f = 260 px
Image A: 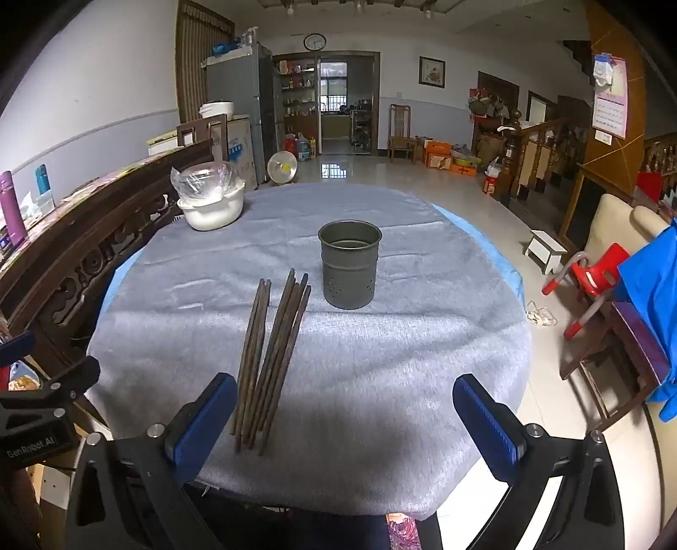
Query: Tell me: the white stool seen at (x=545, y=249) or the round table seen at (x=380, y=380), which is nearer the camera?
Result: the round table
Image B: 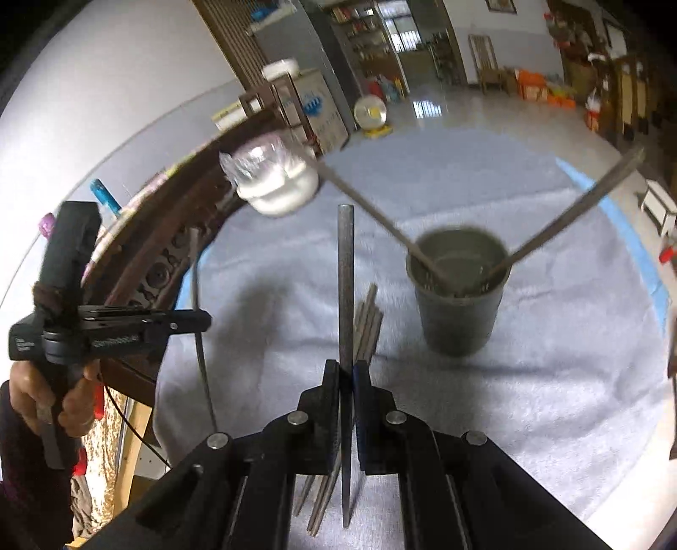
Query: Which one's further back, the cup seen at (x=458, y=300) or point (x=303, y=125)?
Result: point (x=303, y=125)
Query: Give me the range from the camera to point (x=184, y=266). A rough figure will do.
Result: 55 cm
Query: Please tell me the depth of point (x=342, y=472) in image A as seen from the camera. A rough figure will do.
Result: 20 cm
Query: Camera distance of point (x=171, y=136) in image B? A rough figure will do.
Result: 124 cm
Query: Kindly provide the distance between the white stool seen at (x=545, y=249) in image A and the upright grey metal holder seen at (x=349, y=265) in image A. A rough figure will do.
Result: 190 cm
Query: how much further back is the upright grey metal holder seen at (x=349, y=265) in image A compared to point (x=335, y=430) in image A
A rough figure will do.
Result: 8 cm
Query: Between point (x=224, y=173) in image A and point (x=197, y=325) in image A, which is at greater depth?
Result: point (x=224, y=173) in image A
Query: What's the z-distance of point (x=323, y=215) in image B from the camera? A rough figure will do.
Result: 45 cm
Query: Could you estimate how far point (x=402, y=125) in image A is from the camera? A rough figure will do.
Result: 375 cm
